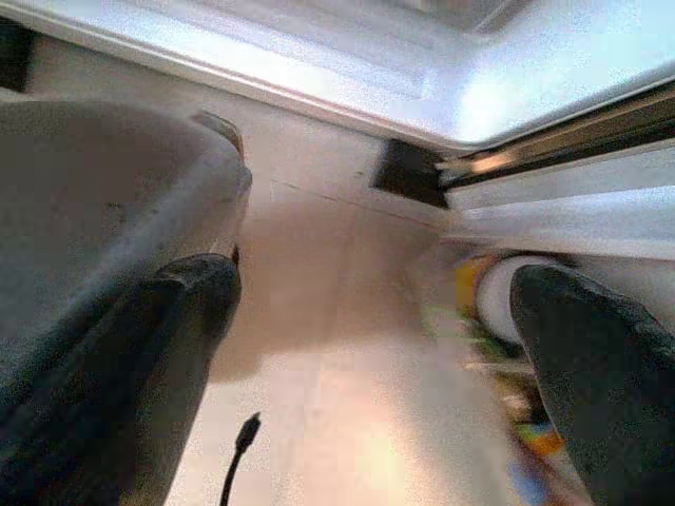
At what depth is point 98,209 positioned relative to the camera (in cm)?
9.3

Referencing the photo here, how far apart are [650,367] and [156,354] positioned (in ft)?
0.239

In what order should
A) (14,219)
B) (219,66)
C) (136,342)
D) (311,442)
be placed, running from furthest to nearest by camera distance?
(311,442)
(219,66)
(14,219)
(136,342)

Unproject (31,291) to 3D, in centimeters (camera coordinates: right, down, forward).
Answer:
(-5.1, 0.7, 7.1)

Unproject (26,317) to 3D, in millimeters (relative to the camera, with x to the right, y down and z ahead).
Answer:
(-49, 11, 67)

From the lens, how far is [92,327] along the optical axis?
0.235 ft

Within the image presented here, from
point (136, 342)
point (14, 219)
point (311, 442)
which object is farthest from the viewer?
point (311, 442)

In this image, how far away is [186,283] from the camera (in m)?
0.074

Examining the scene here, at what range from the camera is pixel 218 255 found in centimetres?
9.2

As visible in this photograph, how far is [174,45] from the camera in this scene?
1.369 feet

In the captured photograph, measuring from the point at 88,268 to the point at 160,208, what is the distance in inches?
1.07

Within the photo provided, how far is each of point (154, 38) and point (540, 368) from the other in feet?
1.489

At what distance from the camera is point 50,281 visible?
0.243 ft

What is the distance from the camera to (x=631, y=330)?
0.218 feet

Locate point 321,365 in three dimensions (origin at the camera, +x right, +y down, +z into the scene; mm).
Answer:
(-24, 170, 619)

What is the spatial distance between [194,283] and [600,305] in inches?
2.77

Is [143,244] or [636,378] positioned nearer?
[636,378]

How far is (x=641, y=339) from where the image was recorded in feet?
0.212

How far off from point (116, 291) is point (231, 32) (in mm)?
419

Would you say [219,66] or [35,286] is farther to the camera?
[219,66]

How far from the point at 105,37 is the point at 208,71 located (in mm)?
99

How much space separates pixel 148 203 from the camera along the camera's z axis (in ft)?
0.328

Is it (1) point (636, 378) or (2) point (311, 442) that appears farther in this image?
(2) point (311, 442)
